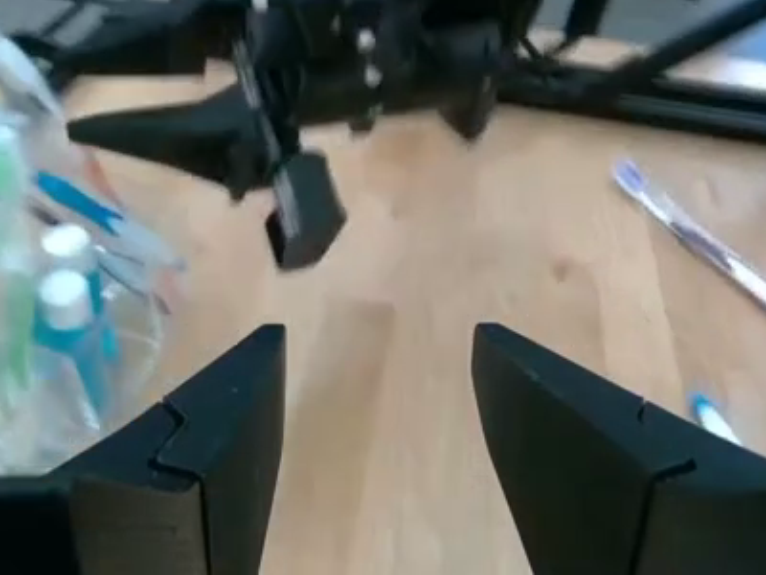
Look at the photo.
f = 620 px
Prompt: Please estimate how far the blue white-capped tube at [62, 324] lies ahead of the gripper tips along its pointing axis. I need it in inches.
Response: 6.8 inches

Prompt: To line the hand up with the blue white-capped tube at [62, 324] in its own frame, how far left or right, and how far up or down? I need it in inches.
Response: left 5.4 inches, down 3.5 inches

